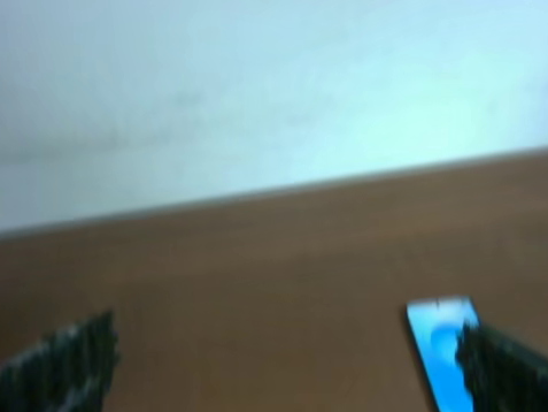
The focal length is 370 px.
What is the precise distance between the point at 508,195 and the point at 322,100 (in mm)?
291

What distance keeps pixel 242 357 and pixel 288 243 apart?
0.156 metres

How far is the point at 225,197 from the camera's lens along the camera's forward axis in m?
0.561

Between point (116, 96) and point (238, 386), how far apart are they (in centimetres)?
38.0

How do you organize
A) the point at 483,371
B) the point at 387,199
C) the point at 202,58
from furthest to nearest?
the point at 387,199 > the point at 202,58 > the point at 483,371

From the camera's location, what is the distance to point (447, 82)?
0.519 meters

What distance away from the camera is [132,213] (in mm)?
559

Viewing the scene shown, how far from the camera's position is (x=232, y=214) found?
53.5 cm

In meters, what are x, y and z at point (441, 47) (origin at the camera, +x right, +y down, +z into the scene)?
(0.226, -0.213, 0.488)

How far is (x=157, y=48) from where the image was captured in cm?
45.7

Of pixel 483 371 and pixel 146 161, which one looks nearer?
pixel 483 371

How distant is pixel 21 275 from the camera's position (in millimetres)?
496

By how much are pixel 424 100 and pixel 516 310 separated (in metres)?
0.310

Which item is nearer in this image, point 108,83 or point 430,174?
point 108,83

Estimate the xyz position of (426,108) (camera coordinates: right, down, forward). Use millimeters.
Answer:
(229, -145, 544)

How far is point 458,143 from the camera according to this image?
0.584m

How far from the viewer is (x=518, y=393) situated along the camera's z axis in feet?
0.237

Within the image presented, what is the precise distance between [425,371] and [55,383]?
0.352 meters

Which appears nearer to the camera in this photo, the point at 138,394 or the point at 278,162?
the point at 138,394

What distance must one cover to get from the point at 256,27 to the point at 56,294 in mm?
405

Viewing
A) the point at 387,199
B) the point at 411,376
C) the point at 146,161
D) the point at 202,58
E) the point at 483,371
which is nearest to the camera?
the point at 483,371

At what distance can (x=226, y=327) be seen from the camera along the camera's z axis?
16.10 inches

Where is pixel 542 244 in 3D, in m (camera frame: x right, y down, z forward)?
(0.329, 0.047, 0.435)
